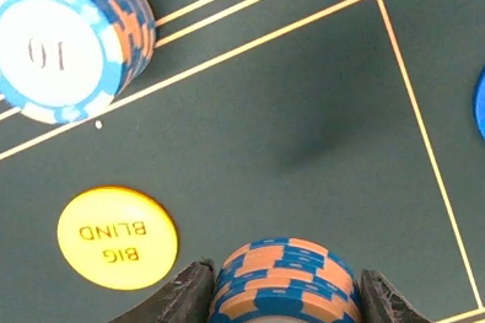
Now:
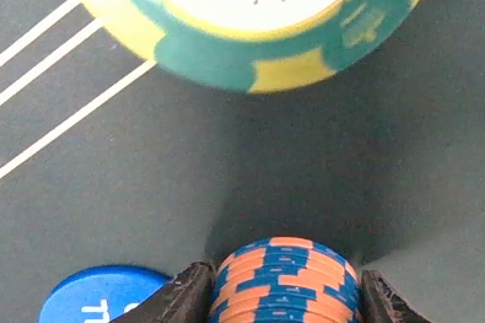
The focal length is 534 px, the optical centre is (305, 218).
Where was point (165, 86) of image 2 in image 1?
out of view
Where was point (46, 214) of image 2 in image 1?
out of view
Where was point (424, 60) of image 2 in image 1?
out of view
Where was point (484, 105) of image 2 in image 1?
out of view
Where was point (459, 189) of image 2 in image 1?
out of view
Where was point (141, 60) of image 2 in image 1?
out of view
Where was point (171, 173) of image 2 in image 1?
out of view
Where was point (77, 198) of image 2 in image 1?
out of view
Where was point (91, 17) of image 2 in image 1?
out of view
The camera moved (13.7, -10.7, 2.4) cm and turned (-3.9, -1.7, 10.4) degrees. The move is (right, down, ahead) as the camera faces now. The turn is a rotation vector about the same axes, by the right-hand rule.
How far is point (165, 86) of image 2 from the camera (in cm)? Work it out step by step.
Same point in image 1: out of view, so can't triangulate
Depth ≈ 12.4 cm
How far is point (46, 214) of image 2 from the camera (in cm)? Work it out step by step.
Same point in image 1: out of view, so can't triangulate
Depth ≈ 14.1 cm
